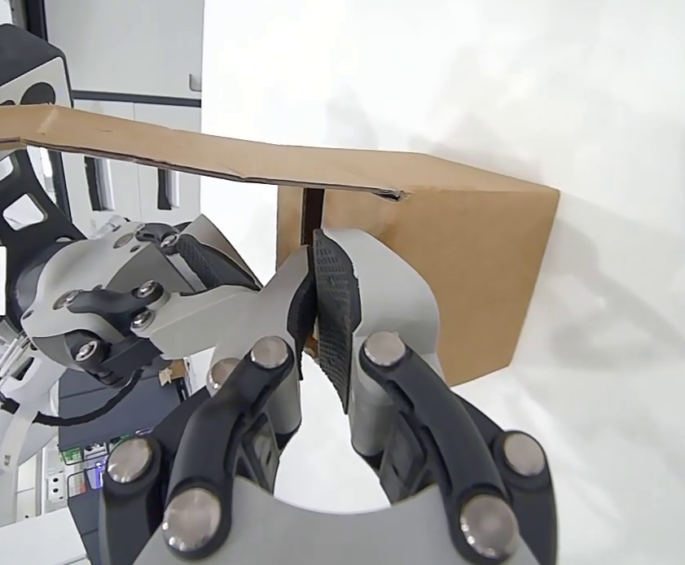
**What's the length of the vector from point [419, 163] to point [154, 407]? In cm, please.**
483.0 centimeters.

**Checking: how far is point [136, 317] from my camera right now? In cm, please.**
15.6 centimeters.

**Judging from the image, how far is point [70, 254] from point [409, 127]? In cm, please.**
18.7 centimeters.

